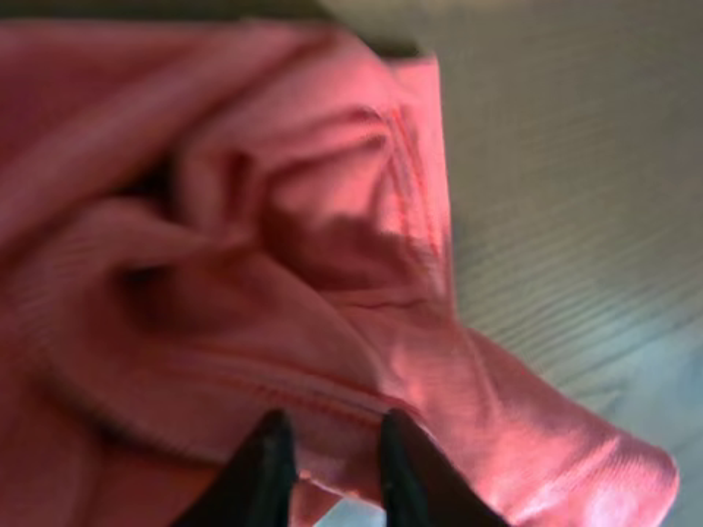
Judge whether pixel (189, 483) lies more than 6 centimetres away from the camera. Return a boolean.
True
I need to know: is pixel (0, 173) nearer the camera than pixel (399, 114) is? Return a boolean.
True
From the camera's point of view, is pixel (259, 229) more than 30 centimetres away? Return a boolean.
False
